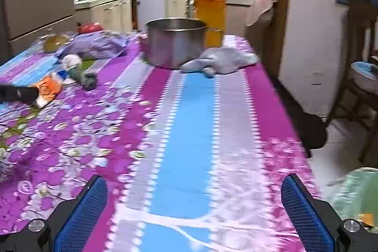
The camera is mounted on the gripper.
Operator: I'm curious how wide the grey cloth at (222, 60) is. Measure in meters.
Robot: 0.056
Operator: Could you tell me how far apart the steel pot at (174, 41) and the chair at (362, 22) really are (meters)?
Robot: 1.505
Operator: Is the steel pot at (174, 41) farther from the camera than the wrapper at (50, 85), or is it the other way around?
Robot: steel pot
